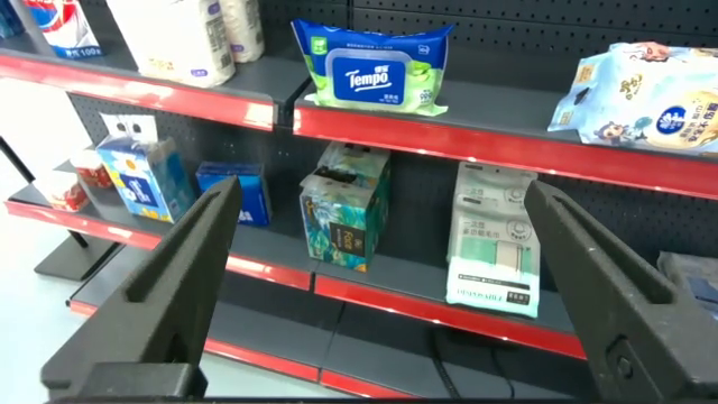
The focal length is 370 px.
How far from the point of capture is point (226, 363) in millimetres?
1054

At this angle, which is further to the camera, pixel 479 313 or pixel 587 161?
pixel 479 313

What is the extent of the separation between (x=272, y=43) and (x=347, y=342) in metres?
0.77

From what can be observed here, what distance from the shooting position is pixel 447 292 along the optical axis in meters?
0.75

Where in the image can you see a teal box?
[344, 208]

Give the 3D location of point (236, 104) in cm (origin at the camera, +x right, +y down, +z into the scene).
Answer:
(-17.9, -14.9, 53.6)

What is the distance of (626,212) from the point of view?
2.733ft

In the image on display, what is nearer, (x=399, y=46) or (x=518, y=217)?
(x=399, y=46)

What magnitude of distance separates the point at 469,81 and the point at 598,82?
19.7cm

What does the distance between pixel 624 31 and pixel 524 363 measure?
815 mm

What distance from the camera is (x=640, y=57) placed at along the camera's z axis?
402 millimetres

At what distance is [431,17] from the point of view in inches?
26.37

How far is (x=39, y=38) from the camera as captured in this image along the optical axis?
66.1cm

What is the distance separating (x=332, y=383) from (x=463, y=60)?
0.83 meters

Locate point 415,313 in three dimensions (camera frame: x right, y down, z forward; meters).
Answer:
(0.113, 0.212, 0.742)

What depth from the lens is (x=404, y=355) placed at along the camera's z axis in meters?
1.01

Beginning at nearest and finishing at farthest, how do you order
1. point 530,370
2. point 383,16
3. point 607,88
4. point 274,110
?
1. point 607,88
2. point 274,110
3. point 383,16
4. point 530,370

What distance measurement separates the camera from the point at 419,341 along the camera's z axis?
103.8 cm
